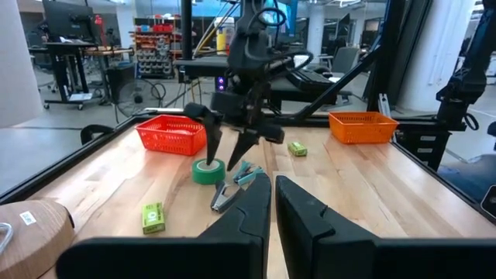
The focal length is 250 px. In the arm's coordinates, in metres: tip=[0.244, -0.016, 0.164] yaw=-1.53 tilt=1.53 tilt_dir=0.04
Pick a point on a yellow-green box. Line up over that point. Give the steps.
Yellow-green box: pixel (153, 219)
Spot straight below the gripper: below the picture
Offset right in the picture ≈ -0.137 m
Offset up in the picture ≈ 0.177 m
Picture right, in the arm's axes = (cos(yaw), sin(yaw)) = (cos(-1.53), sin(-1.53)) = (0.041, -0.999)
Picture up, in the arm's axes = (-sin(yaw), cos(yaw)) = (0.999, 0.041)
Move = offset right × picture right + offset up × picture up = -0.137 × (0.041, -0.999) + 0.177 × (0.999, 0.041) = (0.171, 0.144) m
New position = tip + move = (0.244, -0.016) + (0.171, 0.144) = (0.415, 0.128) m
Distance to move = √(0.171² + 0.144²) = 0.224 m
Already lined up (within 0.02 m)? 0.224 ≥ 0.02, so no
